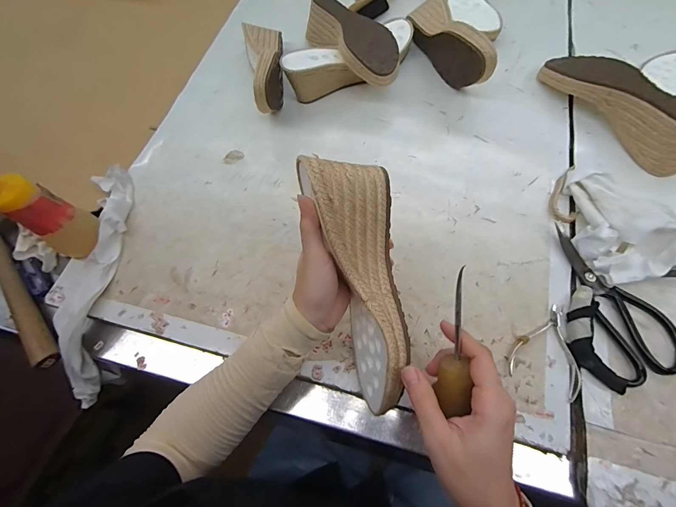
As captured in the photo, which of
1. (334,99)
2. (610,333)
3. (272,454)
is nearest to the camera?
(610,333)

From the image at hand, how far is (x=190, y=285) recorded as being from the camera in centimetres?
43.9

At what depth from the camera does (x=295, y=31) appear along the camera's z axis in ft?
2.144

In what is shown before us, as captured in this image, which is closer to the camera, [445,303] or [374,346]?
[374,346]

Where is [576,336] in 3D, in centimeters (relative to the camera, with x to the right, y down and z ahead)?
(26.0, 9.1, 36.5)

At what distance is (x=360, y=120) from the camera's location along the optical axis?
54.3 cm

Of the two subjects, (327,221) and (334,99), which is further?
(334,99)

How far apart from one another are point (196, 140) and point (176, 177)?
0.073 m

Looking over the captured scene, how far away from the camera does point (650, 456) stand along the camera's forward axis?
1.061 ft

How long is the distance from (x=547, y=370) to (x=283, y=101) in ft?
1.794

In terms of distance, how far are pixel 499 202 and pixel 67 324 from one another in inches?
22.81

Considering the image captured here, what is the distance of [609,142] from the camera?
483 millimetres

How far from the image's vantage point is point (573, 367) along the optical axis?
1.192 feet

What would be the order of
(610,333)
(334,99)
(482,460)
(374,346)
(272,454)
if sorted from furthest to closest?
1. (334,99)
2. (272,454)
3. (610,333)
4. (374,346)
5. (482,460)

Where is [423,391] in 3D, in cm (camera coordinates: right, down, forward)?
(6.8, 11.0, 26.7)

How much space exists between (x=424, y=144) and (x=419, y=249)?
0.178 metres

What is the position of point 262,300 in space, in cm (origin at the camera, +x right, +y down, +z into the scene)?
(-9.5, 6.0, 42.1)

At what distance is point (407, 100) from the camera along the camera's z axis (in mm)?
551

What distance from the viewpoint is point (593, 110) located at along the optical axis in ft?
1.670

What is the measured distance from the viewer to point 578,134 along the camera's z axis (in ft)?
1.634

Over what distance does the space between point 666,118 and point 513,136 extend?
172mm

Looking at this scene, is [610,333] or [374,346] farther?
[610,333]

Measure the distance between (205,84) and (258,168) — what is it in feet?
0.766
